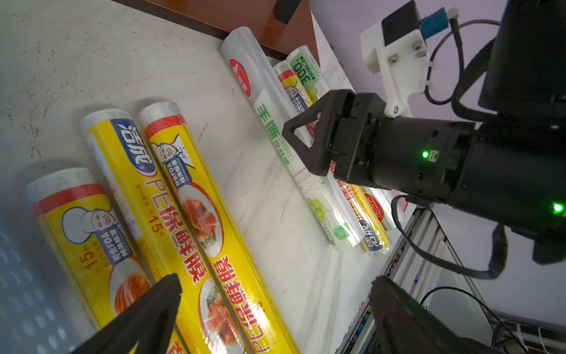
Estimate depth: pixel <148, 180>. -> It's 171mm away.
Depth estimate for pixel <487, 79>, please. -> The camera is 114mm from pixel <487, 79>.
Identify the one closer to the camera: pixel <85, 268> or pixel <388, 201>. -> That's pixel <85, 268>.
which of pixel <319, 72> and pixel <123, 16> does the camera see from farther away -> Pixel <319, 72> is more distant.
Using depth, how far is pixel <233, 186> from pixel <487, 79>? -> Best guess: 230mm.
Checking: how far is pixel <319, 72> from pixel <388, 201>? -> It comes to 224mm.
